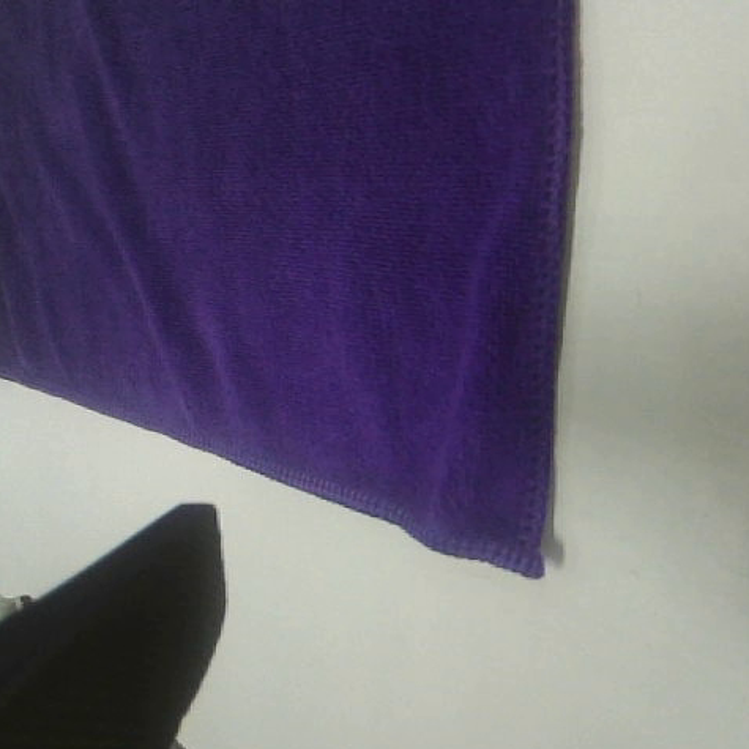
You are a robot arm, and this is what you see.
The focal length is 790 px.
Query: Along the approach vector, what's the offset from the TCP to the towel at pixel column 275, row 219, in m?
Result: 0.110 metres
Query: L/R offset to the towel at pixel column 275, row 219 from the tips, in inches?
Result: left by 2.2 inches
